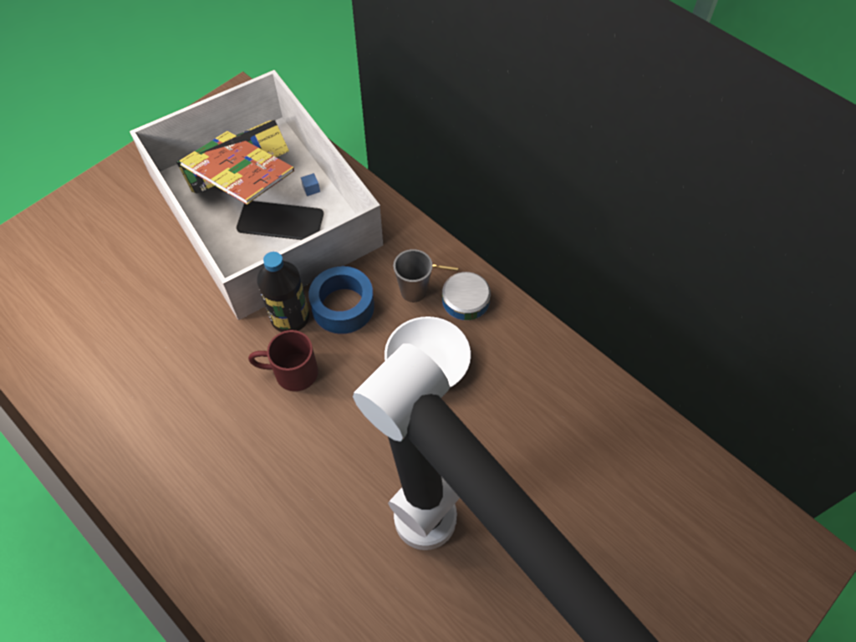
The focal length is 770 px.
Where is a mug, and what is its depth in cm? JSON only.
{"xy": [289, 356], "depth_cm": 132.5}
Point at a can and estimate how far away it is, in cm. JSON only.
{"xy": [466, 296], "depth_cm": 135.0}
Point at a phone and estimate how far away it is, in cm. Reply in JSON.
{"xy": [279, 220], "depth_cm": 146.3}
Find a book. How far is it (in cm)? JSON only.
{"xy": [237, 168], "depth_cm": 140.6}
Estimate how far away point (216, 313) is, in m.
1.37
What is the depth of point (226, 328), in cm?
135.6
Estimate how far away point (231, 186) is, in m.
1.37
